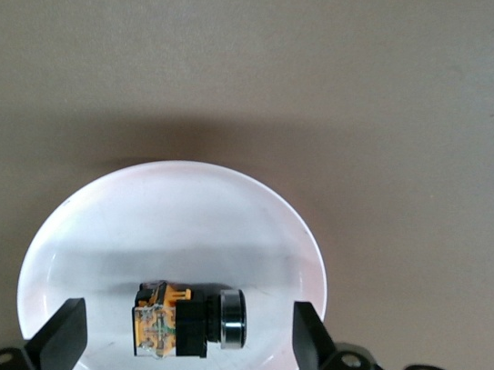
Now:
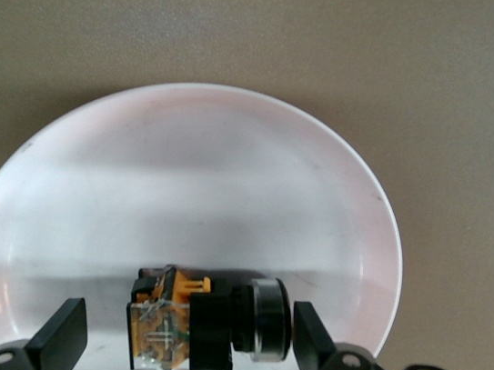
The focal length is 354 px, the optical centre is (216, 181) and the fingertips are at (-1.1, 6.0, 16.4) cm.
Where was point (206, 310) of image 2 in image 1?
[188, 312]
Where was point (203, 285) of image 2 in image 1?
[185, 294]
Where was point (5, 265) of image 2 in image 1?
[45, 282]
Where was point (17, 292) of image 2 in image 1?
[52, 301]
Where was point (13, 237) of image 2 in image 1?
[51, 263]
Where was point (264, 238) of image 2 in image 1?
[230, 261]
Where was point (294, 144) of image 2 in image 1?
[248, 196]
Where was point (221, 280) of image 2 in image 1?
[199, 291]
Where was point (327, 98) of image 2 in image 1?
[269, 165]
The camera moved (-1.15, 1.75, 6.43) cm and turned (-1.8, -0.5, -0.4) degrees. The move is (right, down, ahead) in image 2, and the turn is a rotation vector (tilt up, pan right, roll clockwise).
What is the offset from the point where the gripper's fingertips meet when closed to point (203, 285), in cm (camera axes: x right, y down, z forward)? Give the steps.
In image 1: (185, 294)
Lens distortion: small
Without the rotation = (185, 294) rotated by (1.8, 0.5, 0.4) degrees = (188, 282)
Shift in x = 188 - 203 = -15 px
Pixels from centre = 188 - 216 = -28 px
Depth = (focal length * move right - pixels from centre * move ahead) / shift = (354 * (-1.15) - (-28) * 6.43) / (-15) = (-407.1 - (-180.04)) / (-15) = -227.06 / (-15) = 15.1 cm
Right of the camera = (x - centre x) * depth / focal length = (203 - 216) * 15.1 / 354 = -0.6 cm
Down from the camera = (y - centre y) * depth / focal length = (285 - 181) * 15.1 / 354 = 4.4 cm
From the fingertips = (right, down, depth) - fingertips = (-0.6, 4.4, 15.1) - (-1.1, 6.0, 16.4) = (0.5, -1.6, -1.3) cm
If I closed now, would that point be between the fingertips? maybe
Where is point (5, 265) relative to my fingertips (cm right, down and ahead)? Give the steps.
In image 1: (45, 282)
Lens distortion: small
Without the rotation = (45, 282) rotated by (1.8, 0.5, 0.4) degrees = (50, 269)
Shift in x = 50 - 5 = 45 px
Pixels from centre = 50 - 216 = -166 px
Depth = (focal length * move right - pixels from centre * move ahead) / shift = (354 * (-1.15) - (-166) * 6.43) / 45 = (-407.1 - (-1067.38)) / 45 = 660.28 / 45 = 14.7 cm
Right of the camera = (x - centre x) * depth / focal length = (5 - 216) * 14.7 / 354 = -8.8 cm
Down from the camera = (y - centre y) * depth / focal length = (265 - 181) * 14.7 / 354 = 3.5 cm
From the fingertips = (right, down, depth) - fingertips = (-8.8, 3.5, 14.7) - (-1.1, 6.0, 16.4) = (-7.7, -2.5, -1.7) cm
If I closed now, would that point be between the fingertips? no
